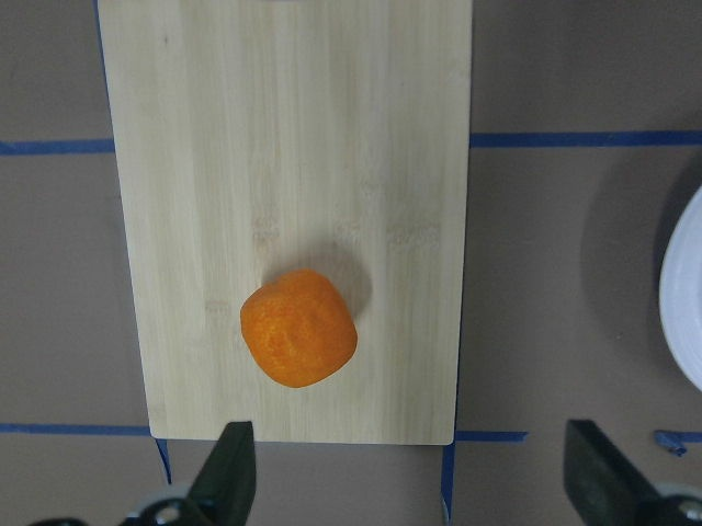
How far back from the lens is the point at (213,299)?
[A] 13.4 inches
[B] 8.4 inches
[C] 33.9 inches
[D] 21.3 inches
A
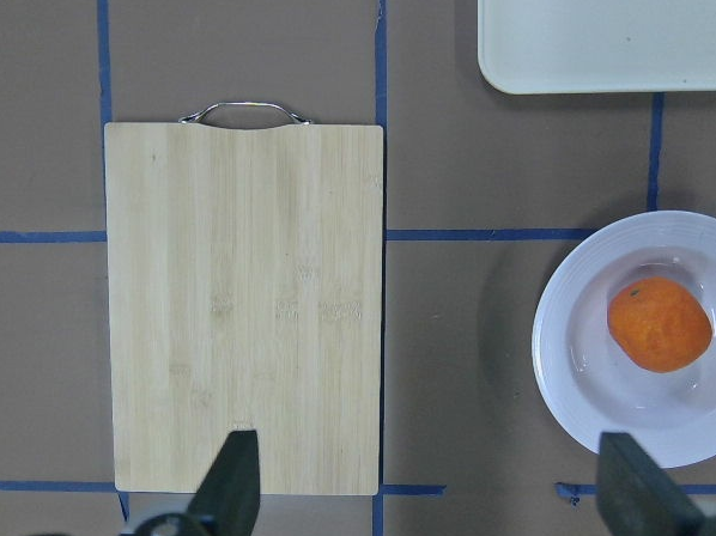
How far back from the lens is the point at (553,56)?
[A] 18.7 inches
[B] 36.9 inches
A
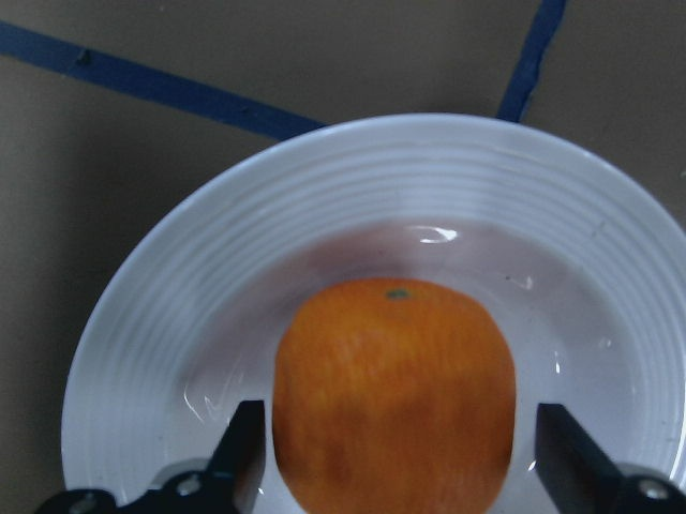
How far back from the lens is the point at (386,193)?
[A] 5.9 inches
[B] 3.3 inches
A
